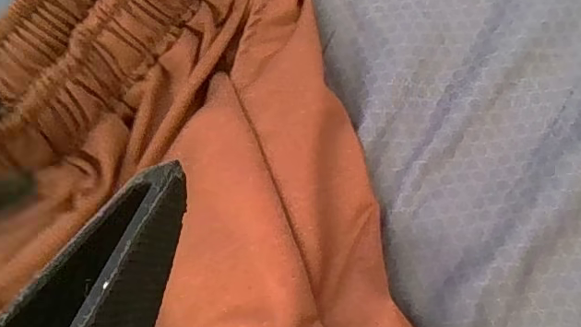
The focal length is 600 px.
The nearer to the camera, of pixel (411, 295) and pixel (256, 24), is pixel (411, 295).
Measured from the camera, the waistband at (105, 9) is 0.305 m away.
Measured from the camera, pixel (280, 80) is 0.303 m away.
